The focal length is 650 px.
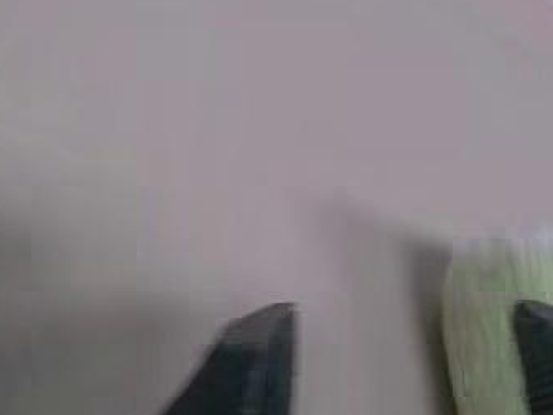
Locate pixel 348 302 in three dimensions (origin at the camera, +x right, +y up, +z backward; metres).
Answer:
(0.018, -0.024, -0.165)

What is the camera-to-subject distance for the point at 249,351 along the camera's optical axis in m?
0.081

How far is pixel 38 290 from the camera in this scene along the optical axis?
0.115 meters

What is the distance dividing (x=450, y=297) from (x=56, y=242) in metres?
0.104

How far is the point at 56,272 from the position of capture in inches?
4.70

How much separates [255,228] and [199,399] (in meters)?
0.088

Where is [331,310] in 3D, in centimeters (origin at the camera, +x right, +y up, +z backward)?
(1.4, -2.5, -15.9)

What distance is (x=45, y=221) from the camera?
0.410 ft

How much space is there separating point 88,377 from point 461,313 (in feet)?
0.339

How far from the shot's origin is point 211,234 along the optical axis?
0.149 meters

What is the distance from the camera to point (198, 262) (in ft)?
0.463

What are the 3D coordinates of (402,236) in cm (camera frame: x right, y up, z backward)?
(3.9, -0.9, -20.0)

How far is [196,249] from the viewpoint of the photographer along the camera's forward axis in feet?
0.471

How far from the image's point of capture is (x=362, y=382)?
150mm

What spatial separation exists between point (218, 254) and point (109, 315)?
0.107 ft

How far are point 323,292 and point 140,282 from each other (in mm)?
50

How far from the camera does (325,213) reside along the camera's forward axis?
18.2 centimetres

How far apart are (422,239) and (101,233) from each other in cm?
11.1
